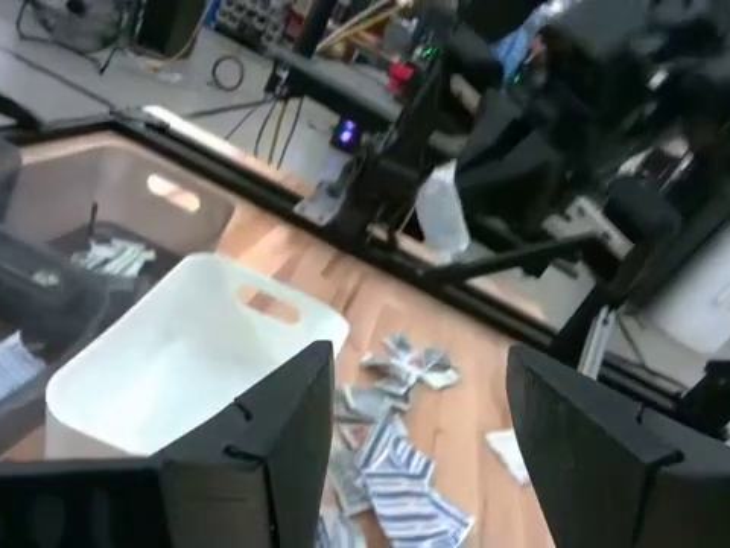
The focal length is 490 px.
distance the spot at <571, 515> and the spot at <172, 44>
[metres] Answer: roughly 4.731 meters
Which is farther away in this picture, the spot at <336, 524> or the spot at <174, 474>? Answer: the spot at <336, 524>
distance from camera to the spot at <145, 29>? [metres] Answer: roughly 3.958 meters
